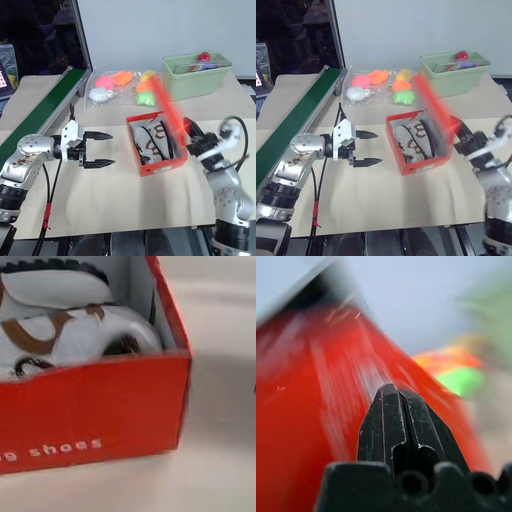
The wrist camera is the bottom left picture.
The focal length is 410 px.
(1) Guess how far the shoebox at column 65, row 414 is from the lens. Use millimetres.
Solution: ~207 millimetres
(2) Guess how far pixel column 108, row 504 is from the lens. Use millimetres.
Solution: ~225 millimetres
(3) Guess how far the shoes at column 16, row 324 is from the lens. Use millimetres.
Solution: ~243 millimetres
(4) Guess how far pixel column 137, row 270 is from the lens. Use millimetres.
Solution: ~286 millimetres
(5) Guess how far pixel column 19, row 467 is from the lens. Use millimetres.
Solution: ~236 millimetres
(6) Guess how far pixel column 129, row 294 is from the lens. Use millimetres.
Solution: ~321 millimetres
